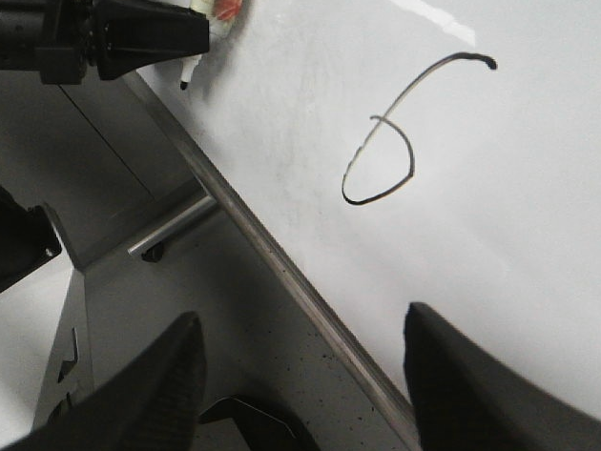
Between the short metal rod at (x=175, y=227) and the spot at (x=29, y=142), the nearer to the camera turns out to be the spot at (x=29, y=142).
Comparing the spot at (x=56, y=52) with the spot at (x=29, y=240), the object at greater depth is the spot at (x=29, y=240).
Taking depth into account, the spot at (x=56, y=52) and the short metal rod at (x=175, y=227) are 129 cm apart.
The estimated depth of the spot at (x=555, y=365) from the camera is 20 cm.
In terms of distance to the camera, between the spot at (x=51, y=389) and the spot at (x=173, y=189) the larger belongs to the spot at (x=173, y=189).
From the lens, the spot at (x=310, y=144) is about 30 cm away.
